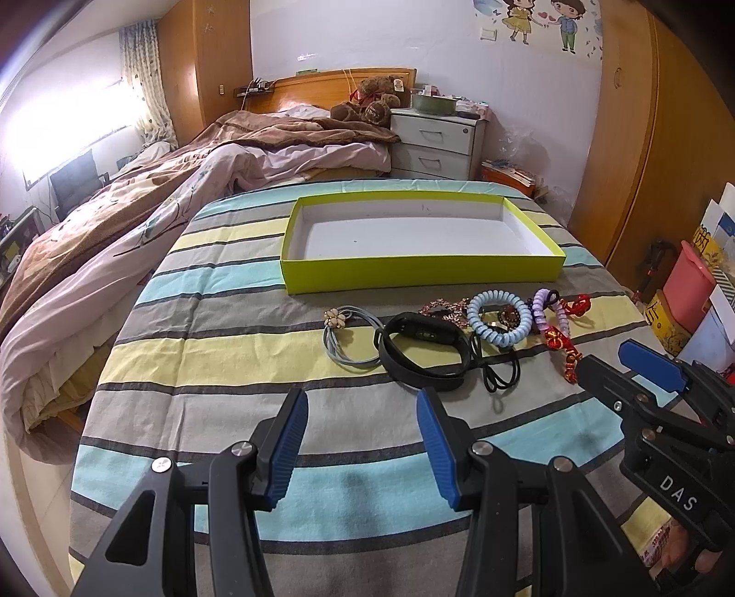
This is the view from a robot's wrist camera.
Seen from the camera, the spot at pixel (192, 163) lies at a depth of 101.0 centimeters.
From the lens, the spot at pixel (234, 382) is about 17.8 centimeters away.
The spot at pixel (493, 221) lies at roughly 34.3 centimeters from the camera.
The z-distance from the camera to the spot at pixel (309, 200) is 32.3 centimeters.
